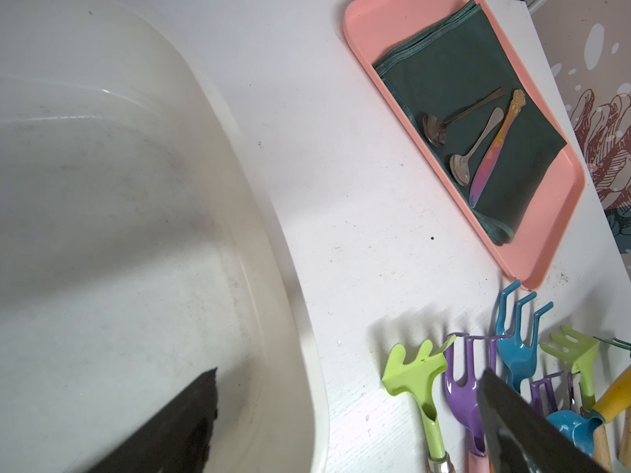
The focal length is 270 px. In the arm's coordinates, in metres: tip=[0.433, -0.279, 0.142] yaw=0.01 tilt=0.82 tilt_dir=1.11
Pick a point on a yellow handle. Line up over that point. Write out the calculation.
Yellow handle: pixel (622, 395)
Going straight down, the gripper lands at: (309, 358)
Error right in the picture ≈ 0.383 m
Error up in the picture ≈ -0.073 m
Picture right, in the arm's axes = (cos(yaw), sin(yaw)) = (cos(0.01), sin(0.01)) = (1.000, 0.010)
Picture up, in the arm's axes = (-sin(yaw), cos(yaw)) = (-0.010, 1.000)
Move = error right × picture right + error up × picture up = 0.383 × (1.000, 0.010) + (-0.073) × (-0.010, 1.000) = (0.384, -0.069) m
New position = tip + move = (0.433, -0.279) + (0.384, -0.069) = (0.817, -0.348) m
Length of the move = √(0.384² + (-0.069)²) = 0.390 m
Already lined up (within 0.02 m)? 0.390 ≥ 0.02, so no
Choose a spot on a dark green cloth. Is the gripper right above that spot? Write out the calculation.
Dark green cloth: pixel (437, 73)
Going straight down, the gripper lands at: (309, 358)
Error right in the picture ≈ 0.175 m
Error up in the picture ≈ 0.283 m
Picture right, in the arm's axes = (cos(yaw), sin(yaw)) = (cos(0.01), sin(0.01)) = (1.000, 0.010)
Picture up, in the arm's axes = (-sin(yaw), cos(yaw)) = (-0.010, 1.000)
Move = error right × picture right + error up × picture up = 0.175 × (1.000, 0.010) + 0.283 × (-0.010, 1.000) = (0.172, 0.285) m
New position = tip + move = (0.433, -0.279) + (0.172, 0.285) = (0.605, 0.006) m
Length of the move = √(0.172² + 0.285²) = 0.333 m
Lined up (within 0.02 m)? 0.333 ≥ 0.02, so no
